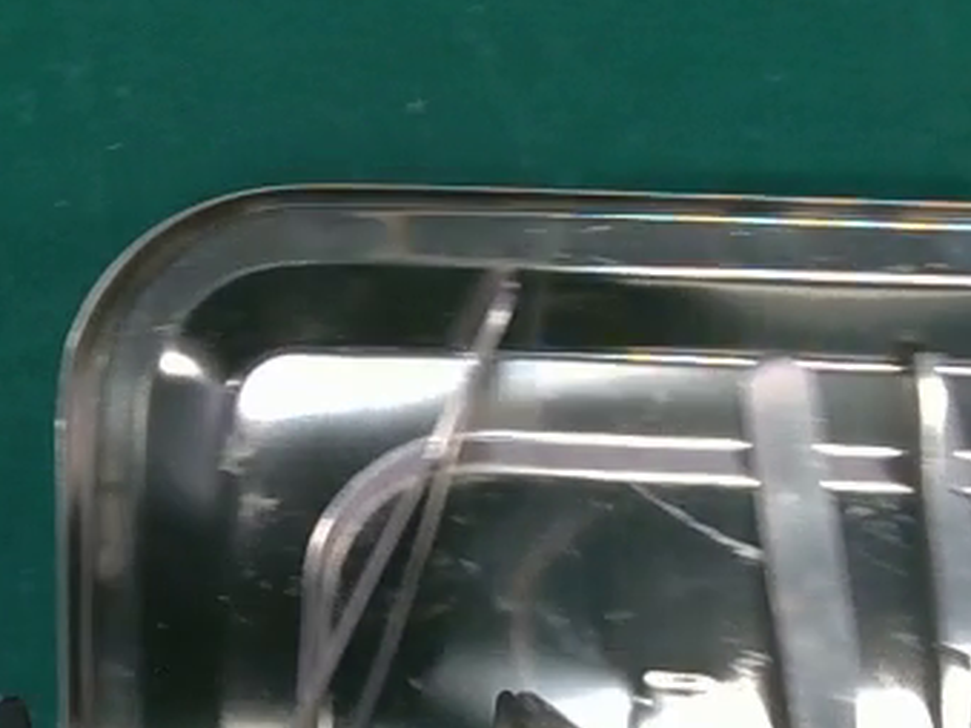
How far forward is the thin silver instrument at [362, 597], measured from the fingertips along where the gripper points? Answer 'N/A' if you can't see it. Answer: around 2.7 centimetres
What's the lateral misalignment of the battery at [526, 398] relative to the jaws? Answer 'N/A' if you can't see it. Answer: N/A
